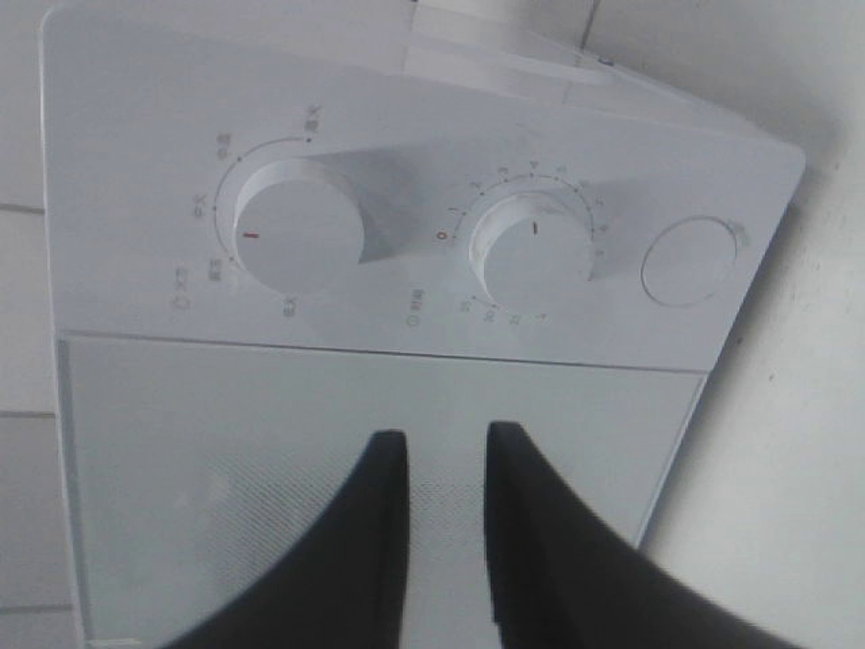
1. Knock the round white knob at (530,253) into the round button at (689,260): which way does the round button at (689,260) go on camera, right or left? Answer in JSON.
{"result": "right"}
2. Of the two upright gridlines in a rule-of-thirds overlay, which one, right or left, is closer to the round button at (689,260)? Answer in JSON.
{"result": "right"}
